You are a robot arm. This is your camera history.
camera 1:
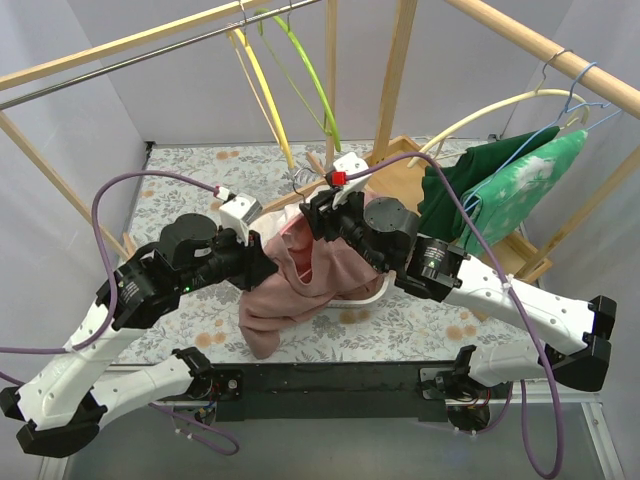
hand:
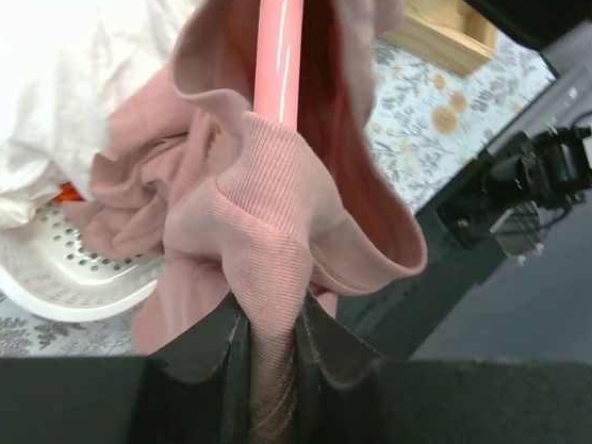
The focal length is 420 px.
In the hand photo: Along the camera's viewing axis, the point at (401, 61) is 57 cm out.
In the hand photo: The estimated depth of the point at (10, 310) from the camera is 36 cm.
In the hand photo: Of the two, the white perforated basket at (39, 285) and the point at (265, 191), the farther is the white perforated basket at (39, 285).
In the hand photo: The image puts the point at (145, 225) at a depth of 36 cm.
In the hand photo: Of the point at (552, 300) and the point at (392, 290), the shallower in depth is the point at (392, 290).
